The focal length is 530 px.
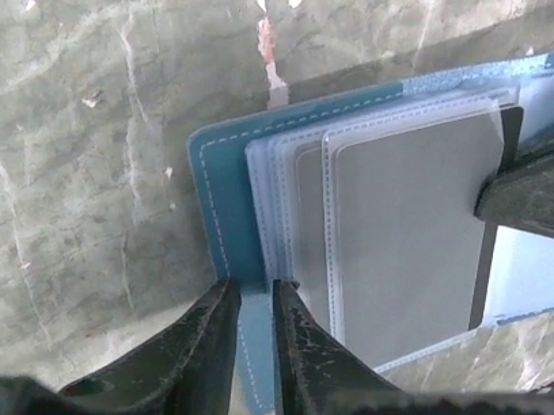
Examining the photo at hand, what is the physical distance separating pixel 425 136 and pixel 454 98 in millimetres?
12

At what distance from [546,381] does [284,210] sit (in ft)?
0.609

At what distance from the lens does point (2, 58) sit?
0.110 m

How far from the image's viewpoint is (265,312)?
0.520 feet

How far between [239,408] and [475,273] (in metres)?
0.091

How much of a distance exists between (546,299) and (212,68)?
0.148 m

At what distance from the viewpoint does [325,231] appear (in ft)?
0.487

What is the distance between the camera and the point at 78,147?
123mm

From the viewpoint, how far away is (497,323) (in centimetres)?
19.5

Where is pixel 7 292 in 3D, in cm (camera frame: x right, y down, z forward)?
(-6.7, 2.1, 13.0)

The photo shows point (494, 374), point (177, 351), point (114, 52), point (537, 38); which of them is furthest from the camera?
point (494, 374)

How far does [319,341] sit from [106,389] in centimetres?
4.3

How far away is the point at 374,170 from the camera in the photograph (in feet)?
0.465

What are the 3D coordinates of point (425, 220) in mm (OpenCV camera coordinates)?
(43, 4, 154)

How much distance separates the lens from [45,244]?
0.130 meters

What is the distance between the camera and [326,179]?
0.461ft

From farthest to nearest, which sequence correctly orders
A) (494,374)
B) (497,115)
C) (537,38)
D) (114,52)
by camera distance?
(494,374)
(537,38)
(497,115)
(114,52)

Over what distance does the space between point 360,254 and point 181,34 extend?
0.078 meters

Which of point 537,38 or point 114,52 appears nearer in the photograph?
point 114,52

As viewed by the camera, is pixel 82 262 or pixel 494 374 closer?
pixel 82 262

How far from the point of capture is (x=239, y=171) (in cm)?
13.6

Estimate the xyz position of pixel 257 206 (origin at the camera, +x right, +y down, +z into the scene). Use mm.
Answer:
(-5, 0, 141)

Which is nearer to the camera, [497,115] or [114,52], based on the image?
[114,52]
